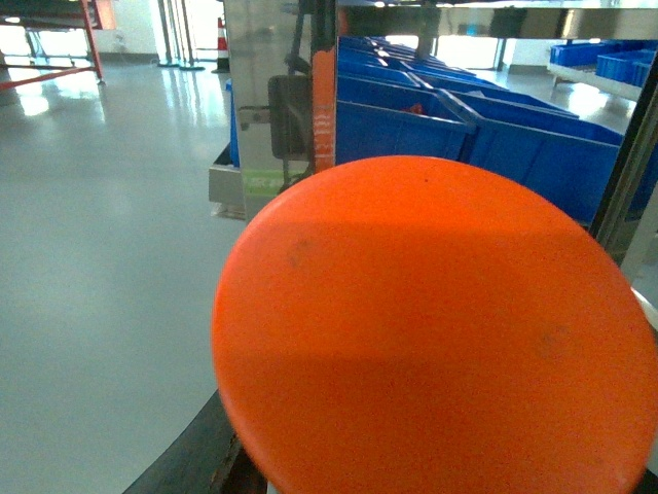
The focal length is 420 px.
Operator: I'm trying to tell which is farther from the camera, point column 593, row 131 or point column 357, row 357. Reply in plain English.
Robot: Of point column 593, row 131 and point column 357, row 357, the camera is farther from point column 593, row 131.
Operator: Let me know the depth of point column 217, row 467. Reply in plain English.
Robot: The range from the camera to point column 217, row 467 is 6.4 centimetres.
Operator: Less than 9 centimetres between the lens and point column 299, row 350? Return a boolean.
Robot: true
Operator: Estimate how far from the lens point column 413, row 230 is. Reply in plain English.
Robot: Point column 413, row 230 is at a depth of 7.3 centimetres.
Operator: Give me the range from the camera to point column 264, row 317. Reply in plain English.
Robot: In camera coordinates, point column 264, row 317 has a depth of 6.8 centimetres.
